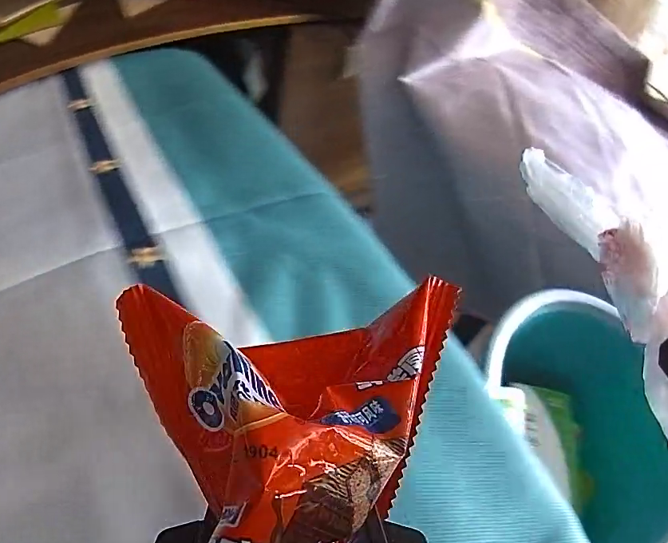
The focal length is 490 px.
The spot at pixel (444,180) vs the spot at pixel (137,520): is the first one farther from the camera? Format: JSON

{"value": true}

Who's farther from the camera here, the spot at pixel (507,136) or the spot at pixel (251,291)? Format: JSON

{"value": "spot at pixel (507,136)"}

From where this photo was taken, how far away is the spot at pixel (492,41) (millimeters)? Format: JSON

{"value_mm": 513}

is the camera less than 700mm away from the spot at pixel (245,0)
Format: JSON

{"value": true}

What's the distance between the spot at pixel (245,0) and the spot at pixel (137,520) (millimeters)? Format: JSON

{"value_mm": 489}

I'd like the distance from the camera to the spot at pixel (583,164). Give it in millimeters. Format: JSON

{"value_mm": 446}

How far does the spot at pixel (251,291) sit from the spot at pixel (507,136) (millimeters)? Format: JSON

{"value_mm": 336}

